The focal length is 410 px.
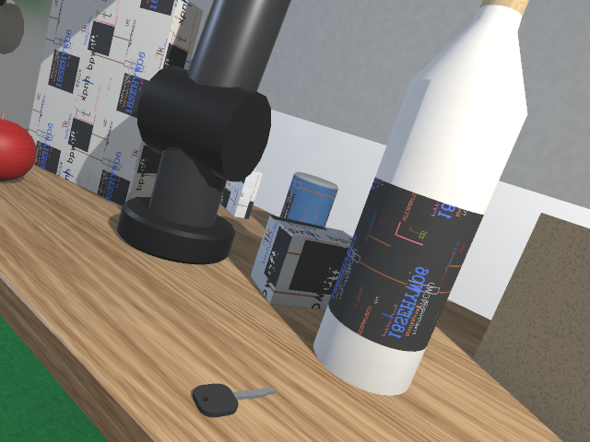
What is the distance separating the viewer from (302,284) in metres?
0.42

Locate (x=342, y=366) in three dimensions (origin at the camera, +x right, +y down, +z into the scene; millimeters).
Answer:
(37, 113, 324)

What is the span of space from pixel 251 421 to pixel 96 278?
0.19 metres

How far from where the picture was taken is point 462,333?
1.684 ft

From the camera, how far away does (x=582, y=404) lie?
0.34 meters

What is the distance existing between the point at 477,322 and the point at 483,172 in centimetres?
36.2

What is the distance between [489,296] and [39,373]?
133.6cm

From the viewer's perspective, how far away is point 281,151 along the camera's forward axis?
1.00 meters

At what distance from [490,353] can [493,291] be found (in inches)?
13.84

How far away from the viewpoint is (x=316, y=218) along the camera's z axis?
630 mm

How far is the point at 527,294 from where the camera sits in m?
0.40

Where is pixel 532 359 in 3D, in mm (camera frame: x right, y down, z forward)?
(219, 128, 383)

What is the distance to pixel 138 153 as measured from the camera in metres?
0.55

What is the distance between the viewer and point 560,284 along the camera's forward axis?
375 mm

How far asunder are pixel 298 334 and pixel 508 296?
222 millimetres

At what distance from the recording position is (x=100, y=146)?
0.57 m

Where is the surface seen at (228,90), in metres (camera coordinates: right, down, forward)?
(-0.068, -0.133, 0.423)

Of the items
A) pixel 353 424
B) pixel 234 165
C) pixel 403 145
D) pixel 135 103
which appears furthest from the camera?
pixel 135 103

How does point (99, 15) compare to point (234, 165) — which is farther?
point (99, 15)

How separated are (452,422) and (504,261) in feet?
1.61

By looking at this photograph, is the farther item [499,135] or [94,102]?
[94,102]

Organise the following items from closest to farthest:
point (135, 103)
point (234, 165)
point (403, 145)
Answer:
1. point (403, 145)
2. point (234, 165)
3. point (135, 103)

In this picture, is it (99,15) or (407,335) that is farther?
(99,15)
